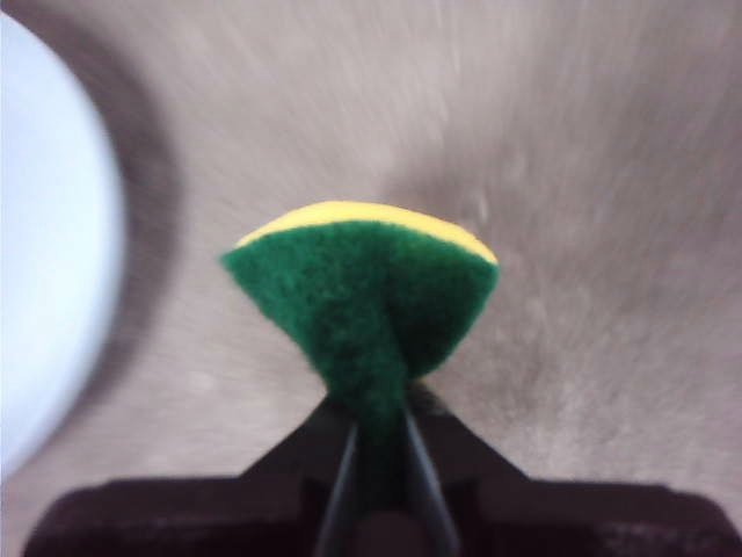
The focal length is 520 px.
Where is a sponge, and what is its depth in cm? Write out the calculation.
Position in the image: (377, 287)
Opposite edges: (311, 362), (479, 242)
Apparent size = √((479 - 311)² + (362 - 242)²) = 206 px
Real size ≈ 4.5 cm
Distance = focal length · real size / apparent size = 520 · 4.5 / 206 = 11.4 cm
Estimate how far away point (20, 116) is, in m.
0.19
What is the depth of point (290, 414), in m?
0.19
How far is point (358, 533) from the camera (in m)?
0.08
